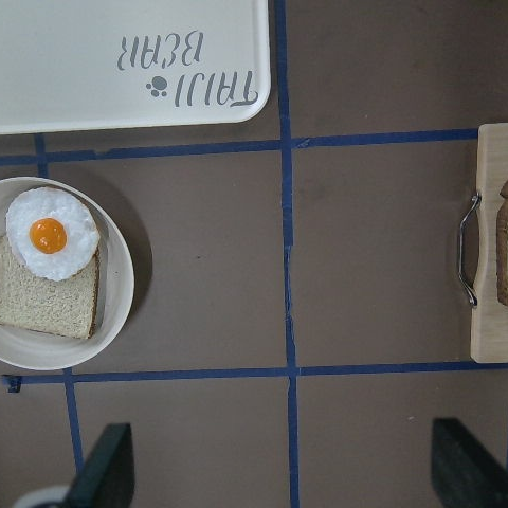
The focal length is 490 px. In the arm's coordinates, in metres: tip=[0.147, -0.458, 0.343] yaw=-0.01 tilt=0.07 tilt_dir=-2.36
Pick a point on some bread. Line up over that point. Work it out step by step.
Bread: at (32, 302)
Spot straight below the gripper: (272, 261)
Offset right in the picture ≈ -0.249 m
Offset up in the picture ≈ -0.038 m
Picture right, in the arm's axes = (cos(yaw), sin(yaw)) = (cos(-0.01), sin(-0.01)) = (1.000, -0.010)
Picture up, in the arm's axes = (-sin(yaw), cos(yaw)) = (0.010, 1.000)
Move = offset right * picture right + offset up * picture up = -0.249 * (1.000, -0.010) + (-0.038) * (0.010, 1.000) = (-0.249, -0.036) m
Target = tip + move = (0.147, -0.458) + (-0.249, -0.036) = (-0.102, -0.494) m
Length of the move = sqrt((-0.249)^2 + (-0.036)^2) = 0.252 m
Lined up to begin with (within 0.02 m)? 0.252 >= 0.02, so no
